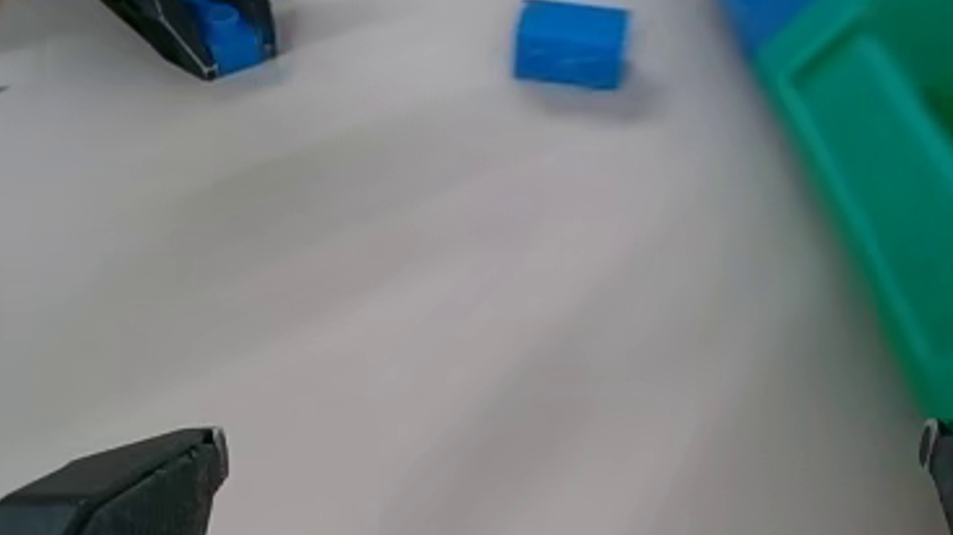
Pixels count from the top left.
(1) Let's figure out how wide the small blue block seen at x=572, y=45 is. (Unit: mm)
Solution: About 30 mm.
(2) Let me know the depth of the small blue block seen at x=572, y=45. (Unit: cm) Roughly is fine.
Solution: About 29 cm.
